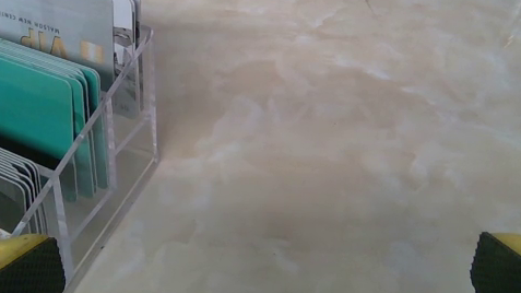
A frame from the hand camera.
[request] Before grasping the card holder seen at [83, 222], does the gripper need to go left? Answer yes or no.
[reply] yes
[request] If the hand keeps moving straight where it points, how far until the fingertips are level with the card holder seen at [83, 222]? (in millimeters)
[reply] 59 millimeters
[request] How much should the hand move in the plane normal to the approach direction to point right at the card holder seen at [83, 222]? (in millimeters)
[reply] left: 71 millimeters, then down: 45 millimeters
